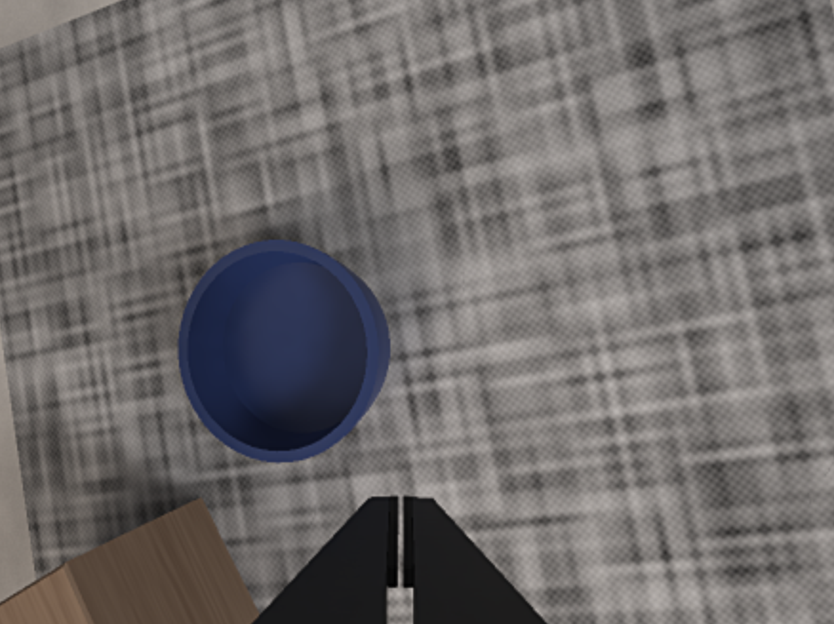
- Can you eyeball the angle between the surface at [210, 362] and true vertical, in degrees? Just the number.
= 9
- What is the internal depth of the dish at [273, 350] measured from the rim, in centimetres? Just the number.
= 1.7
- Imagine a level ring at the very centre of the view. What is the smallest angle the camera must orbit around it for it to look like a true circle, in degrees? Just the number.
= 16
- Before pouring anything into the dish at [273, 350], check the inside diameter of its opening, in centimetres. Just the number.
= 6.1
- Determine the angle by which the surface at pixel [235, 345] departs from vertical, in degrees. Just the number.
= 90
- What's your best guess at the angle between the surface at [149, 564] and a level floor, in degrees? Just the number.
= 90
